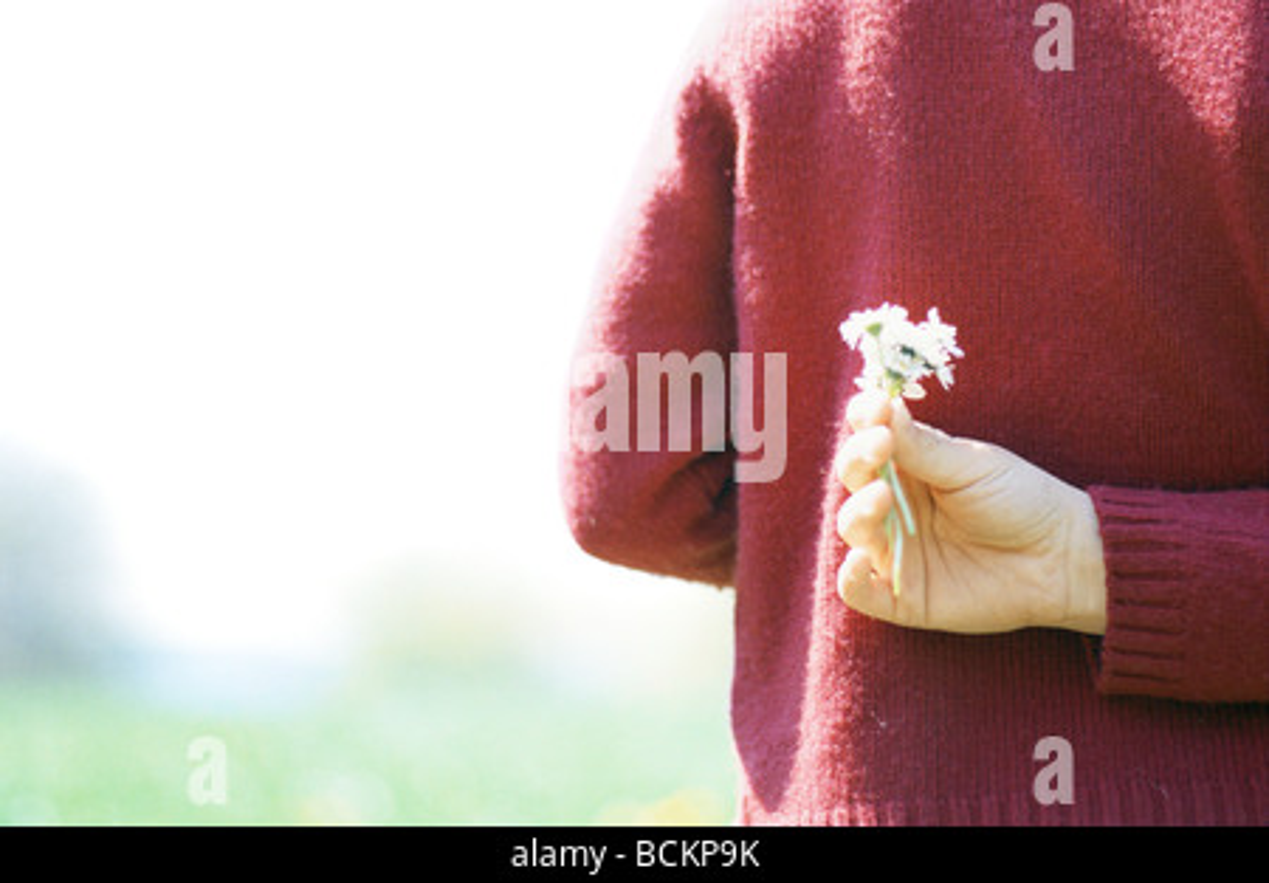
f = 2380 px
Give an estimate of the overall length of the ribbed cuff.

0.11 m.

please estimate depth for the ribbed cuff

1.25 m.

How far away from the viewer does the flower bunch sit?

1.24 m.

